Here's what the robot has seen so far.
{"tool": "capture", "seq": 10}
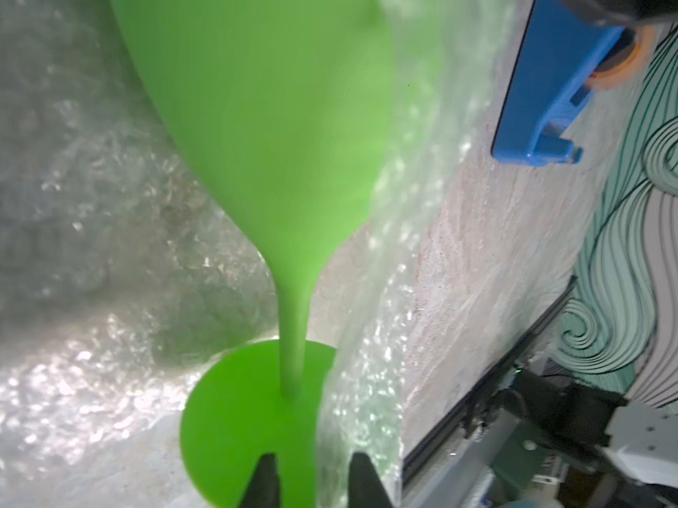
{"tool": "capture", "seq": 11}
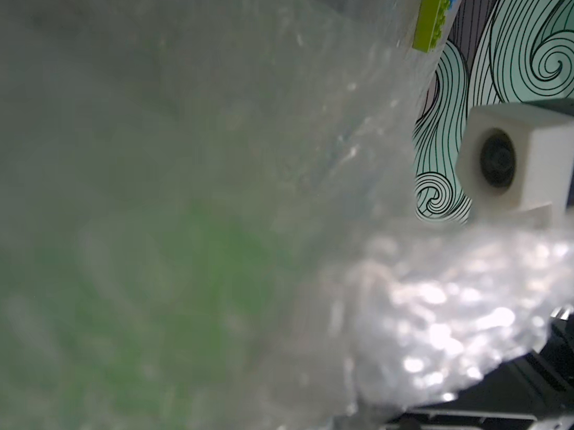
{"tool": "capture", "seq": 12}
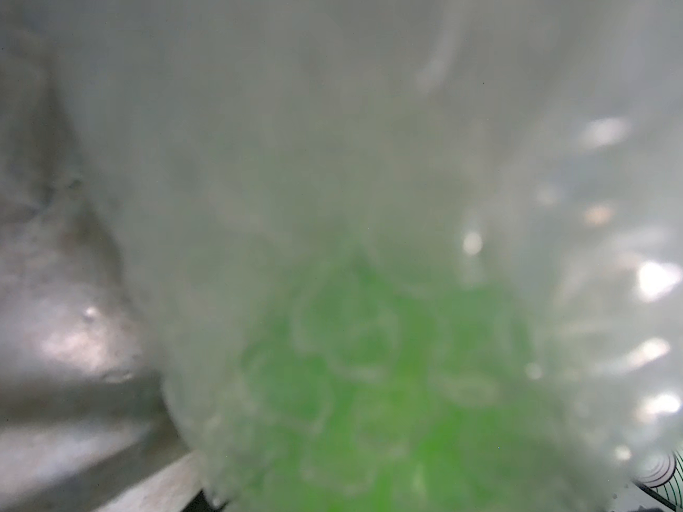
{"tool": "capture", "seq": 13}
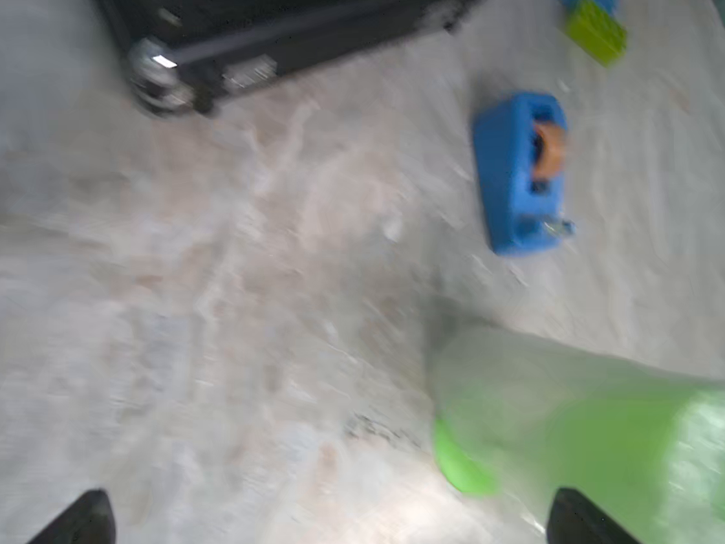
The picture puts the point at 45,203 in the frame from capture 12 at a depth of 56 millimetres.
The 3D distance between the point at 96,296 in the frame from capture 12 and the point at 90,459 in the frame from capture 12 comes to 35 millimetres.
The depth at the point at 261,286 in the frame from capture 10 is 145 millimetres.
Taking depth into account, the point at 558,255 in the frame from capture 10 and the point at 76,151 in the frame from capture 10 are 565 millimetres apart.
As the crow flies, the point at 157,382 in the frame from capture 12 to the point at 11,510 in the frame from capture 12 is 28 millimetres.
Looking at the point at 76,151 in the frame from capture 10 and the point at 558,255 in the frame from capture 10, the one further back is the point at 558,255 in the frame from capture 10.
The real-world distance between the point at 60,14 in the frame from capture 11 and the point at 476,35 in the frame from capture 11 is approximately 694 millimetres.
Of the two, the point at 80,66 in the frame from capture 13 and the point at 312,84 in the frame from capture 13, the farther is the point at 312,84 in the frame from capture 13.
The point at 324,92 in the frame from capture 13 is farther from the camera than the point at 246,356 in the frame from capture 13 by 46 millimetres.
